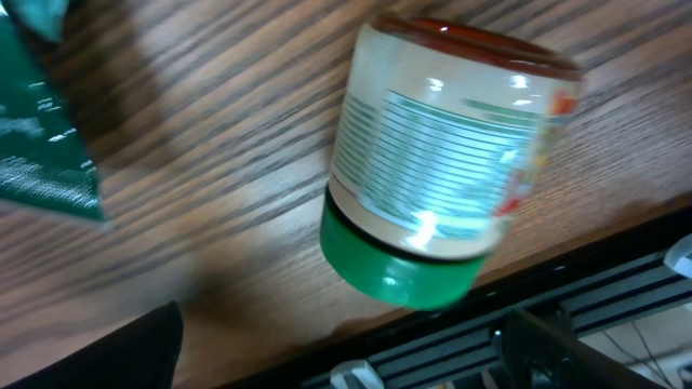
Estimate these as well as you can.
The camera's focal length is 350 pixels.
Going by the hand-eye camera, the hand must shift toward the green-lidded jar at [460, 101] up.
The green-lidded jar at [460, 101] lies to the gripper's right.
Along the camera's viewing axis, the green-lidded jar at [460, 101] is 8.9 cm out.
